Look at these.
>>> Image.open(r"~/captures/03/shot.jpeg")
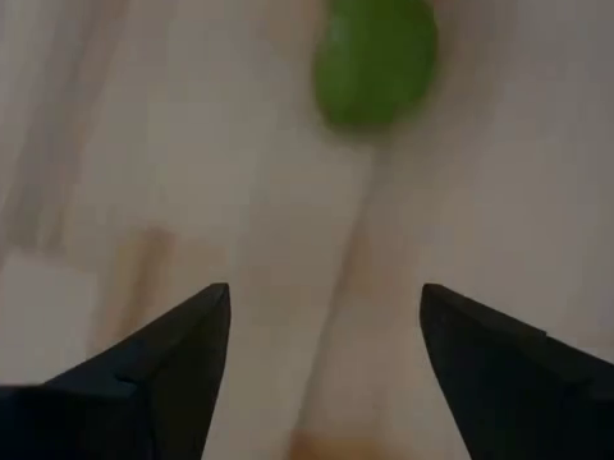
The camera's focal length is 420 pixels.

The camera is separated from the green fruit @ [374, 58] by 14cm.
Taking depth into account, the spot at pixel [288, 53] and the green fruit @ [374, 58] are 5cm apart.
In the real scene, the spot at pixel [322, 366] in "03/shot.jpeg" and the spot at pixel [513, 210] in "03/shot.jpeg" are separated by 11cm, point to point.
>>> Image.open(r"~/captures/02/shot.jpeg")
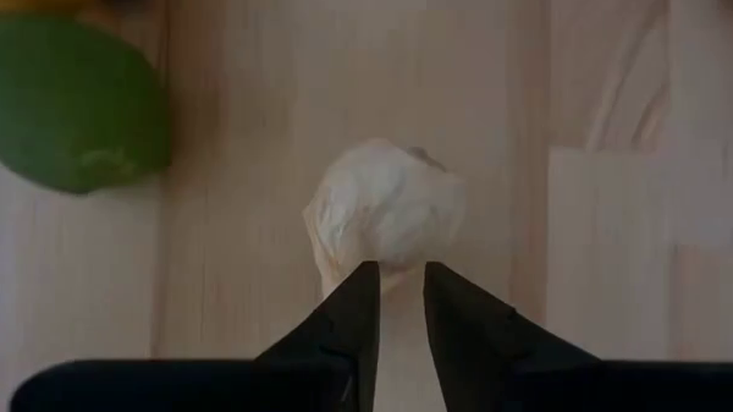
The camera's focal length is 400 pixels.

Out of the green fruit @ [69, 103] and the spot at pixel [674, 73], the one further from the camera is the spot at pixel [674, 73].
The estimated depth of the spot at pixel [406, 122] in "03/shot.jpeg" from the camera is 17cm.
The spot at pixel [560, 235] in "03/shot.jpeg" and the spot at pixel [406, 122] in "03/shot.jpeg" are 8cm apart.
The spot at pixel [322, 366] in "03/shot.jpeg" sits 18cm from the camera.
